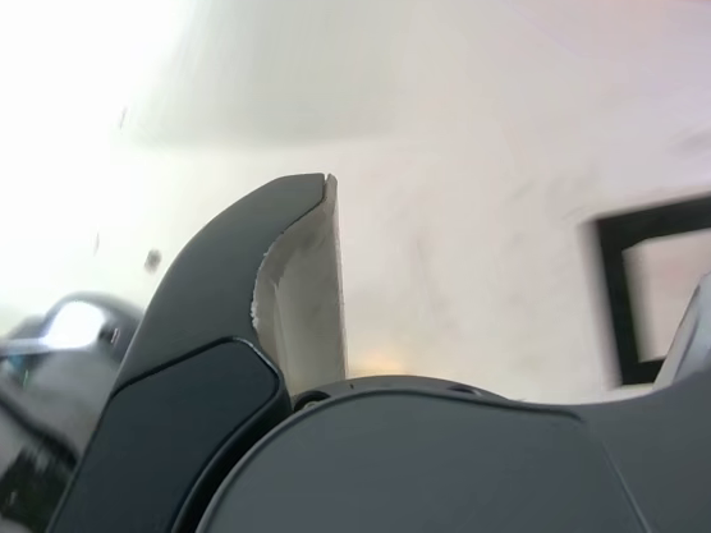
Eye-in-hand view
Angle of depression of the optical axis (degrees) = 56
